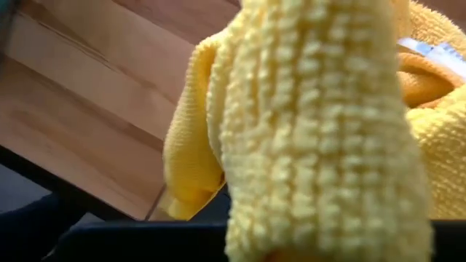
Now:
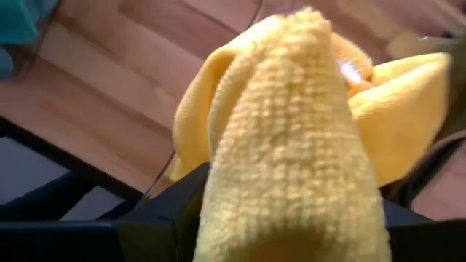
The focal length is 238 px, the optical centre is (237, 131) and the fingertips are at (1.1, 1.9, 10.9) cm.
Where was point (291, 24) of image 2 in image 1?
out of view
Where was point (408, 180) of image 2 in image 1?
out of view
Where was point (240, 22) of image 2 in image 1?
out of view
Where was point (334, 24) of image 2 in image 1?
out of view
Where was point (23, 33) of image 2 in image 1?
out of view
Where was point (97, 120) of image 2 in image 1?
[81, 133]
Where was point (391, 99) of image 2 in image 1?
out of view
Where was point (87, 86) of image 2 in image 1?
[67, 91]
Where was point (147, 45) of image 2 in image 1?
[136, 35]
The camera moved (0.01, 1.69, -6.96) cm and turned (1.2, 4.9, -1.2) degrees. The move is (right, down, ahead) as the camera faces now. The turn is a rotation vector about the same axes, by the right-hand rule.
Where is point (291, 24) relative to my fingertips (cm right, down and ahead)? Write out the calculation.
Match in image 1: out of view, so can't triangulate
Depth by eye: about 6.7 cm
Right of the camera = (x - centre x) * depth / focal length = (291 - 237) * 6.7 / 238 = 1.5 cm
Down from the camera = (y - centre y) * depth / focal length = (24 - 131) * 6.7 / 238 = -3.0 cm
Offset = (right, down, depth) - fingertips = (1.5, -3.0, 6.7) - (1.1, 1.9, 10.9) = (0.4, -4.9, -4.2) cm
Between the fingers? no
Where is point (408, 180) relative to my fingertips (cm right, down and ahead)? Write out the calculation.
Match in image 1: out of view, so can't triangulate
Depth by eye: about 25.4 cm
Right of the camera: about 18.5 cm
Down from the camera: about 5.3 cm
Offset = (right, down, depth) - fingertips = (18.5, 5.3, 25.4) - (1.1, 1.9, 10.9) = (17.4, 3.4, 14.5) cm
Between the fingers? no
